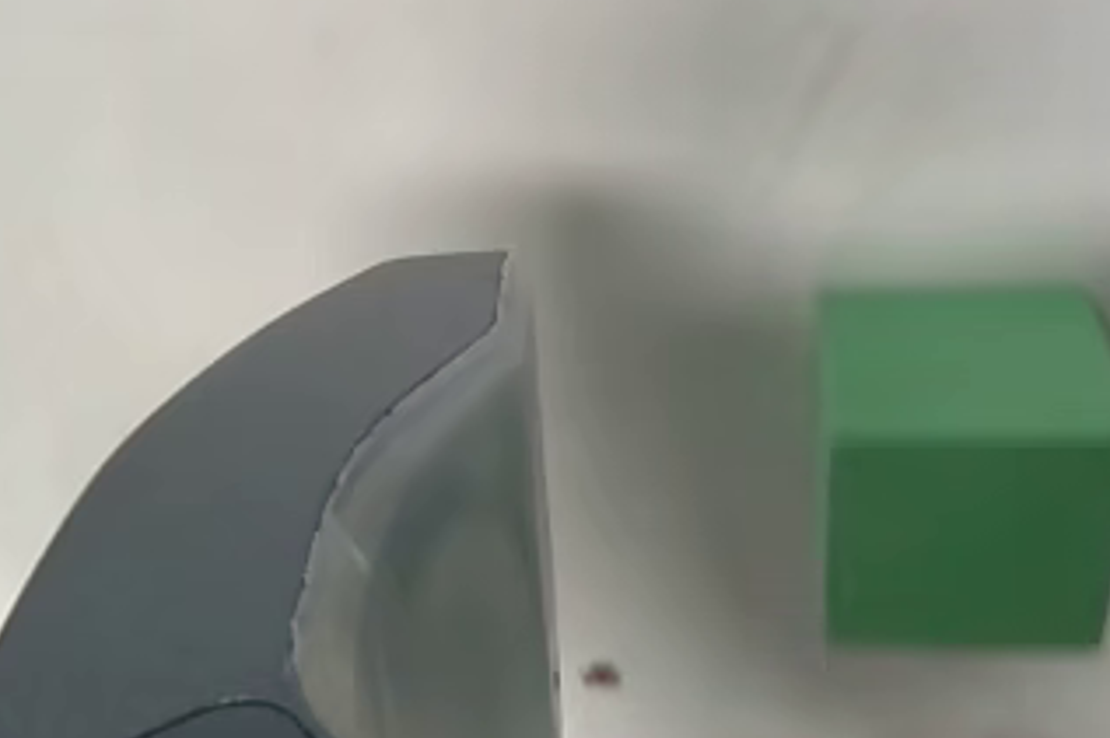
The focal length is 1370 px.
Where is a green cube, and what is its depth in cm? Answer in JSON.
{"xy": [975, 459], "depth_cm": 18.1}
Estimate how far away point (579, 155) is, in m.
0.205
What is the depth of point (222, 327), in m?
0.232
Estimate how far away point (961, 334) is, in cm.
19.9
